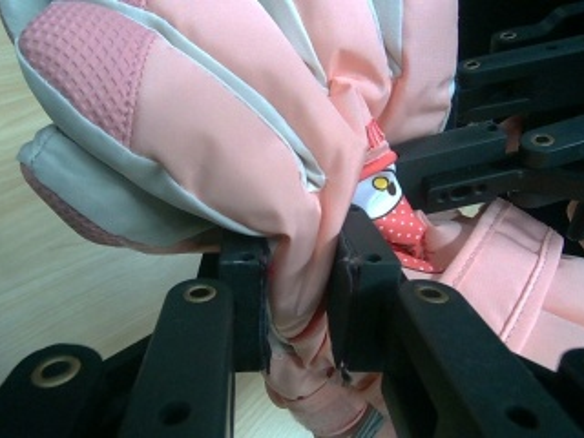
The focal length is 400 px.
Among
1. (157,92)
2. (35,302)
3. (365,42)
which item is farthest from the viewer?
(35,302)

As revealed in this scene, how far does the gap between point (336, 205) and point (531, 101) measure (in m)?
0.096

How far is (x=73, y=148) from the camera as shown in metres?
0.066

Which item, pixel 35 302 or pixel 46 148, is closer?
pixel 46 148

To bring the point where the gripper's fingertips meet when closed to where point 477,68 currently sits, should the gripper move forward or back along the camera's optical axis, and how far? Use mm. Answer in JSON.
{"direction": "forward", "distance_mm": 19}

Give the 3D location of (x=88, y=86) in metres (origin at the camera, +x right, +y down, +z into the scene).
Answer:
(-0.033, -0.021, 0.061)

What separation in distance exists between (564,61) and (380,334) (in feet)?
0.361

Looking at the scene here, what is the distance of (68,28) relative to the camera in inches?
2.36

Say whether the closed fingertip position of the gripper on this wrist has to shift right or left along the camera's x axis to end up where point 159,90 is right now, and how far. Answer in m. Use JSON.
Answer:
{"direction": "left", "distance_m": 0.021}

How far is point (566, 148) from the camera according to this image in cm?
10.0

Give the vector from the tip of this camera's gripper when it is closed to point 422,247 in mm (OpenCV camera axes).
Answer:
(37, 0, 1)

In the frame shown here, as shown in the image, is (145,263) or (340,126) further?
(145,263)

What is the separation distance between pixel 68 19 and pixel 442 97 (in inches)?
3.77

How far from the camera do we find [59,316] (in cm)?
23.0

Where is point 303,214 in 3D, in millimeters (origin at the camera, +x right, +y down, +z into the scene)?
(2, -1, 81)

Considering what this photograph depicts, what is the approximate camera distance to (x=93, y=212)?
7.1 cm

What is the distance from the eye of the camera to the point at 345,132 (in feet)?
0.275

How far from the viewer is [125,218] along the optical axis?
74 millimetres

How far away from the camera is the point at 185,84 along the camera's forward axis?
0.217ft

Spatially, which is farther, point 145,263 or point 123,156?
point 145,263

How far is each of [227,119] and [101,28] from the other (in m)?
0.025

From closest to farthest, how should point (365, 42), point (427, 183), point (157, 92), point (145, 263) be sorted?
point (157, 92) < point (365, 42) < point (427, 183) < point (145, 263)

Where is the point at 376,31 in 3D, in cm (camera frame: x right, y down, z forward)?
(1.8, -4.0, 8.6)

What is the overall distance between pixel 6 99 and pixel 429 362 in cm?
35.7

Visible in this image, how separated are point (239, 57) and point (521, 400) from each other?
0.214 feet

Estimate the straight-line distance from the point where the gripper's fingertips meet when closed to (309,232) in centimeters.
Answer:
3.2

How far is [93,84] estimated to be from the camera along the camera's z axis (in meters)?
0.061
